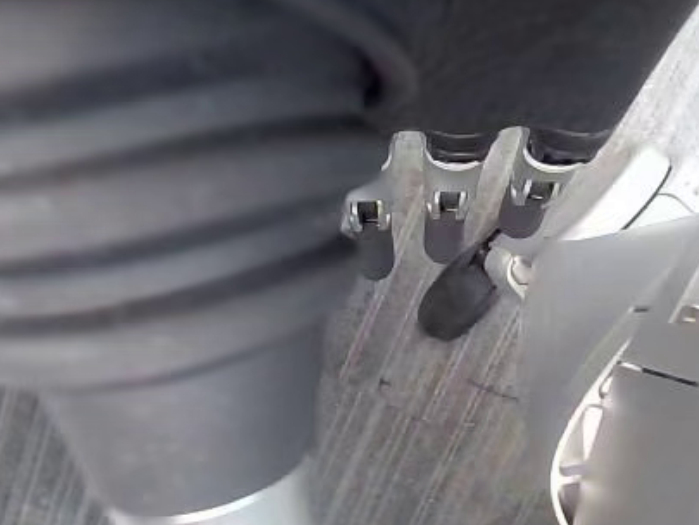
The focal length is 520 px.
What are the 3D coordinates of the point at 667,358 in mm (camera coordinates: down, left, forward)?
(31, -101, 159)

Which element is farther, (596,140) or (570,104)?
(596,140)

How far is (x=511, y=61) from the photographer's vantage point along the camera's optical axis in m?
0.066

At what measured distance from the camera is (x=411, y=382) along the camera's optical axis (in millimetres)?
588

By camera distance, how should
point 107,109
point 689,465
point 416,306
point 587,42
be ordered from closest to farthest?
point 107,109 → point 587,42 → point 689,465 → point 416,306

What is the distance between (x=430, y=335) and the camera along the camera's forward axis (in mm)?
579

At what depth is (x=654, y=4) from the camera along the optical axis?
6.7 centimetres

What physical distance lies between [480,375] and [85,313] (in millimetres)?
572

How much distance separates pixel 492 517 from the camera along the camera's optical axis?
1.934 feet

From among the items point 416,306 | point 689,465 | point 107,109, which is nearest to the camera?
point 107,109

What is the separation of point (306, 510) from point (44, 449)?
2.515ft

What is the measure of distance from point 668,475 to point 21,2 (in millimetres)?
164

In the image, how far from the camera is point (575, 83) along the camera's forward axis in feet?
0.256

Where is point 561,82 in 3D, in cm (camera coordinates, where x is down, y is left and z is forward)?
(-2.6, -3.1, 7.7)

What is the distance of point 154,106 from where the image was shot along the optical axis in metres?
0.041

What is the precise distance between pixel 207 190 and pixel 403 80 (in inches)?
0.99

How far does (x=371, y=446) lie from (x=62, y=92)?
0.613 meters

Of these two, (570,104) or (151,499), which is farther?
(570,104)

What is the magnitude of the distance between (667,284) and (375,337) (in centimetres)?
42.3

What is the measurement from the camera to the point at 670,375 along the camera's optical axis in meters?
0.153

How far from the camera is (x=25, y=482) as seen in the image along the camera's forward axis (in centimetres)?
69.5

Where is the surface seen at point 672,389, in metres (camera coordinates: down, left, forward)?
(0.038, -0.097, 0.149)

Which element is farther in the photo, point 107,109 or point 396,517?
point 396,517
